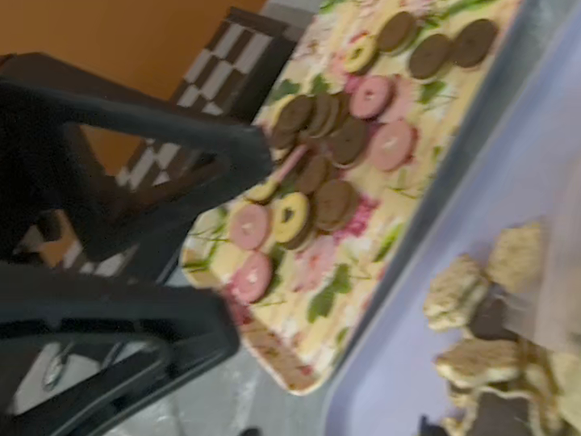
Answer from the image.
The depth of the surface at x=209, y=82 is 0.51 metres.
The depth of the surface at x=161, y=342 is 0.11 metres.
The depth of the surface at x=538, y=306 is 0.20 metres.
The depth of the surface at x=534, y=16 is 0.28 metres.
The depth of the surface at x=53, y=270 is 0.11 metres.
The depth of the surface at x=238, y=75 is 0.46 metres.
